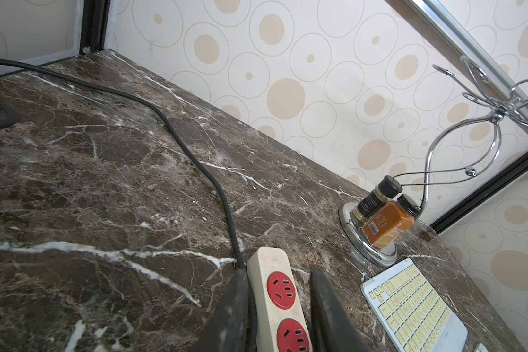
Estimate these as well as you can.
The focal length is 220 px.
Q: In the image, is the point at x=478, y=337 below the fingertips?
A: yes
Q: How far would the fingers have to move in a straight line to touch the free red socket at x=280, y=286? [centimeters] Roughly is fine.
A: 17 cm
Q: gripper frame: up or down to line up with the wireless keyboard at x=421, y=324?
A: down
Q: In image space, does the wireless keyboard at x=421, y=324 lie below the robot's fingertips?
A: yes
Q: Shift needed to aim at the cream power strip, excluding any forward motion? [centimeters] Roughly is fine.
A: right: 1 cm and down: 14 cm
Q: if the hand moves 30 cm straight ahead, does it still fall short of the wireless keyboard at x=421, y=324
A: no
